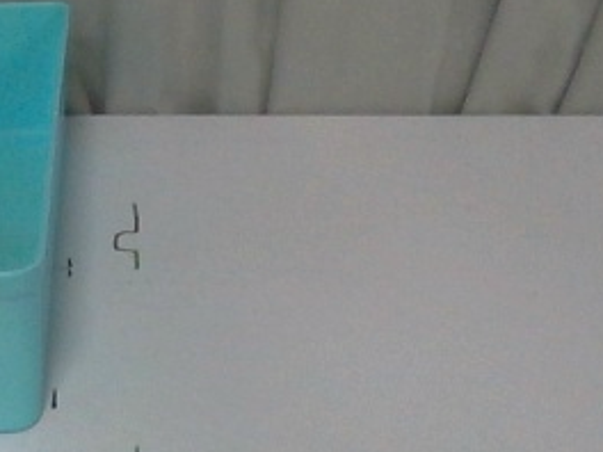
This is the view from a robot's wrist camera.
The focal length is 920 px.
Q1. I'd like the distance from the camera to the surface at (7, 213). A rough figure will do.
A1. approx. 55 cm

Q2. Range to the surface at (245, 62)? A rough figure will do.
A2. approx. 63 cm

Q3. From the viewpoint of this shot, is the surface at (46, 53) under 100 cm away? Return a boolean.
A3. true

